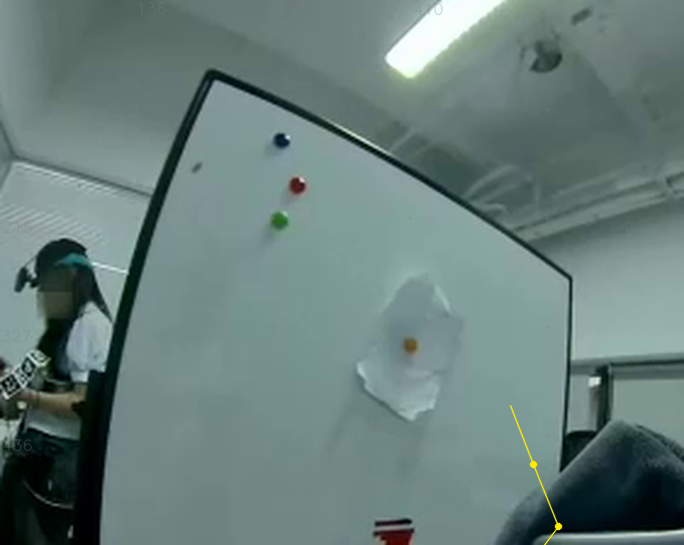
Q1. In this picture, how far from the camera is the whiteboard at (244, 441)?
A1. ~54.4 cm

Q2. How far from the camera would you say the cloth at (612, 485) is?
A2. ~11.1 cm

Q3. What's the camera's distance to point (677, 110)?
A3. ~204.3 cm

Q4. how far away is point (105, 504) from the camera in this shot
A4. ~42.0 cm

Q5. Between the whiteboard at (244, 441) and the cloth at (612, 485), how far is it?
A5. ~54.4 cm

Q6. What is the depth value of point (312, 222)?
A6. ~72.4 cm

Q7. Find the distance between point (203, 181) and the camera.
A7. ~64.7 cm

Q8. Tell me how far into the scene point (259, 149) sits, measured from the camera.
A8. ~71.4 cm

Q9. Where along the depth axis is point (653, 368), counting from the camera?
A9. ~188.4 cm

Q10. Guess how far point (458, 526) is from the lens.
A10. ~68.1 cm

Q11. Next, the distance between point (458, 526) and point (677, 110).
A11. ~309.2 cm

